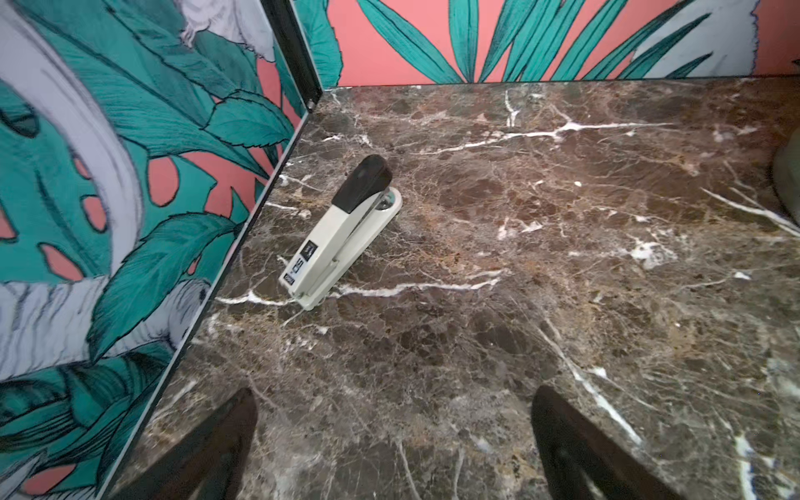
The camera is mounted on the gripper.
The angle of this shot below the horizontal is 58 deg.
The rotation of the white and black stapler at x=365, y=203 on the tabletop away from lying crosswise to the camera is 52 deg.
